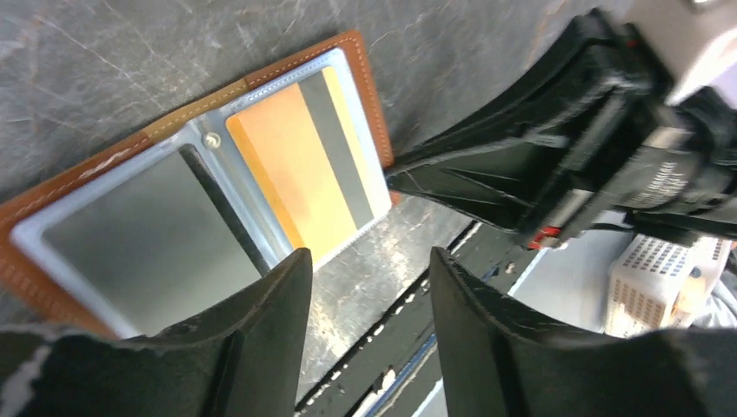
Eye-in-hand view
Operator: Which one is more distant from the lens: the surface at (200, 305) or the surface at (88, 162)? Answer in a sentence.
Robot: Measured from the camera, the farther of the surface at (200, 305) and the surface at (88, 162) is the surface at (200, 305).
Operator: Is the surface at (591, 249) nearer the camera than the surface at (621, 246), or is it the reverse? Answer in a sentence.
Robot: For the surface at (591, 249) versus the surface at (621, 246), closer to the camera is the surface at (591, 249).
Operator: Looking from the camera, how much further away is the surface at (541, 63) than the surface at (658, 70)? Answer in a sentence.
Robot: Subtracting the depth of the surface at (658, 70) from that of the surface at (541, 63) gives 31 millimetres.
Operator: Taking depth into account, what's the distance between the surface at (200, 305) and the surface at (621, 246)? Answer in a sentence.
Robot: Measured in 3D, the distance from the surface at (200, 305) to the surface at (621, 246) is 746 millimetres.
Operator: How far does the surface at (709, 288) sit from the surface at (591, 249)? Answer in a sentence.
Robot: The 3D distance between the surface at (591, 249) and the surface at (709, 288) comes to 450 millimetres.
Operator: Between the surface at (541, 63) and the surface at (658, 70), how far is it? Answer in a sentence.
Robot: The Euclidean distance from the surface at (658, 70) to the surface at (541, 63) measures 47 millimetres.
Operator: Looking at this photo, what's the depth of the surface at (709, 288)? Answer in a sentence.
Robot: The image puts the surface at (709, 288) at a depth of 781 millimetres.
